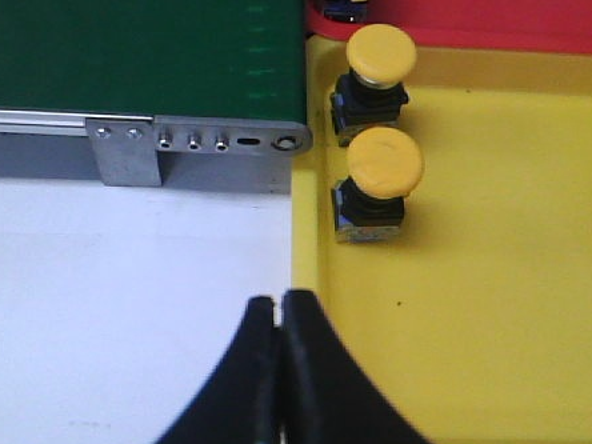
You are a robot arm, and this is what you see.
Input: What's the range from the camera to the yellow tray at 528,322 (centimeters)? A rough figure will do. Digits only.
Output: 36
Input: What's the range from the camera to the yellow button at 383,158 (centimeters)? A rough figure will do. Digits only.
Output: 32
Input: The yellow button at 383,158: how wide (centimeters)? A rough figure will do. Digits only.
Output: 4
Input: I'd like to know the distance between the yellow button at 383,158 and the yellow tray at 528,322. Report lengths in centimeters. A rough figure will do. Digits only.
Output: 13
